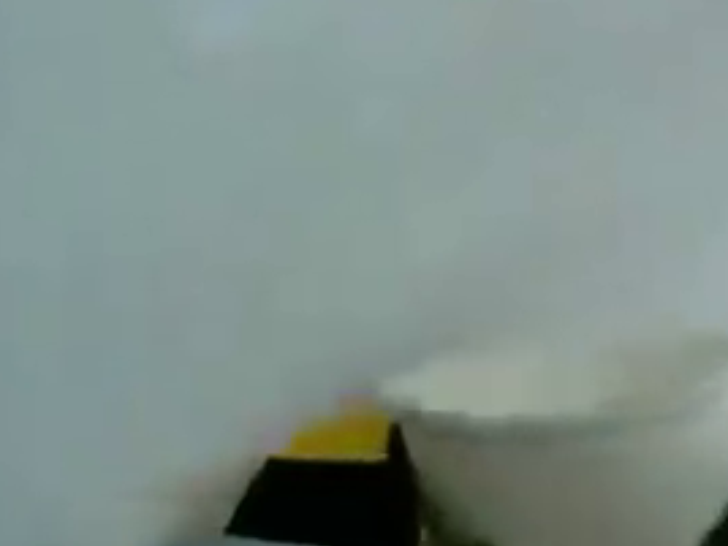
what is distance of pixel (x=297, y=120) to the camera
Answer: 18.7 cm
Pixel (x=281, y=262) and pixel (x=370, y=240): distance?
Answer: 2.8 cm
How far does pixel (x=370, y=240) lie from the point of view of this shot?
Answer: 17.1 cm
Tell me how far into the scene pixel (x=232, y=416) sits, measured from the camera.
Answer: 16.2 cm
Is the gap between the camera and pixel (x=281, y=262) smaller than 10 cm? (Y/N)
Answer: N
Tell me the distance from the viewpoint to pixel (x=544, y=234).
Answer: 16.4 cm
